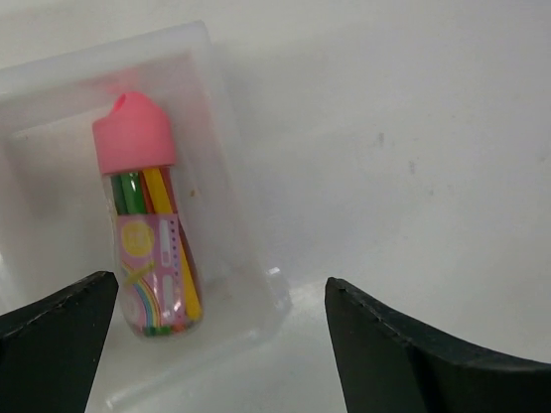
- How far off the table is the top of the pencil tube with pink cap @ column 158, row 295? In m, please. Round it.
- 0.04 metres
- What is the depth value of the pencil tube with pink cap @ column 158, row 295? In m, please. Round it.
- 0.21 metres
